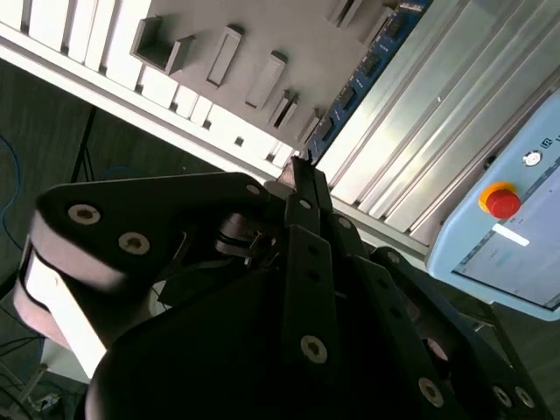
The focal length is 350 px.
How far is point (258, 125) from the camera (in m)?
0.371
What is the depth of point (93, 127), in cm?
124.4
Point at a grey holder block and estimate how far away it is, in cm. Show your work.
Pixel: (230, 39)
Endpoints: (211, 83), (236, 27)
Apparent size = √((236 − 211)² + (83 − 27)²) = 61 px
Actual size ≈ 5.6 cm
Distance from the camera = focal length × actual size ÷ apparent size = 350 × 5.6 ÷ 61 = 32.1 cm
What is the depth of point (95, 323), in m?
0.067
